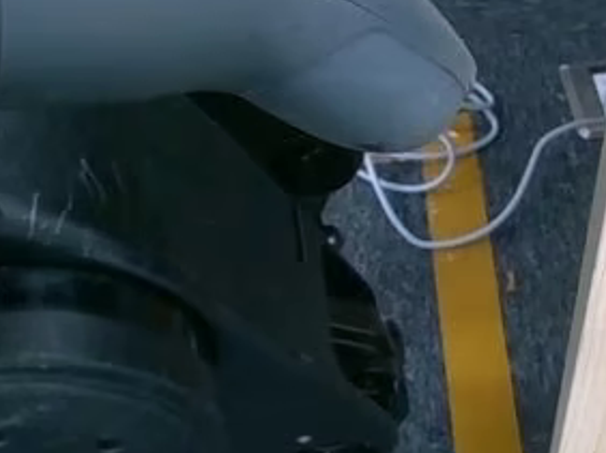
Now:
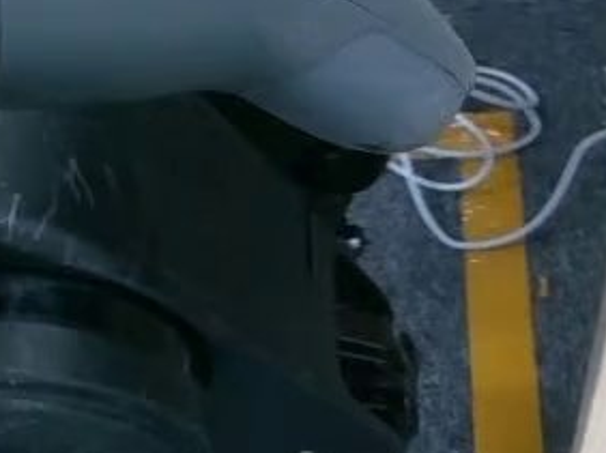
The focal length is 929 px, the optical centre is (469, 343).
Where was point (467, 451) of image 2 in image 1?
[446, 444]
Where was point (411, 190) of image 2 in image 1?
[377, 192]
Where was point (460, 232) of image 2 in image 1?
[427, 232]
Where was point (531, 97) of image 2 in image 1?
[488, 98]
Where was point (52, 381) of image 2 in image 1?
[80, 364]
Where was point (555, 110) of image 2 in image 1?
[512, 109]
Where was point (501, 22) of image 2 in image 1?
[455, 26]
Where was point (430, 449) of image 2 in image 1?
[411, 444]
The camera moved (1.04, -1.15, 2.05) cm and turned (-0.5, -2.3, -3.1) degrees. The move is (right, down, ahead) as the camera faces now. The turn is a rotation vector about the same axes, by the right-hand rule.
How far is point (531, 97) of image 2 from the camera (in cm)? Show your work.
Match in image 1: (488, 98)
Lens distortion: small
Without the rotation = (488, 98) rotated by (0.5, 2.3, 3.1) degrees = (539, 91)
Disparity in x = 539 − 531 = 8 px, too small to triangulate
Estimated depth ≈ 96.7 cm
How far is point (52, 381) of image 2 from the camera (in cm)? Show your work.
Match in image 1: (80, 364)
Lens distortion: small
Without the rotation = (80, 364) rotated by (0.5, 2.3, 3.1) degrees = (123, 336)
Disparity in x = 123 − 52 = 71 px
Pixels from centre = 123 − 469 = -346 px
Depth = (focal length × move right − pixels from centre × move ahead) ÷ disparity = (929 × 1.04 − (-346) × 2.05) ÷ 71 = (966.16 − (-709.3)) ÷ 71 = 1675.46 ÷ 71 = 23.6 cm
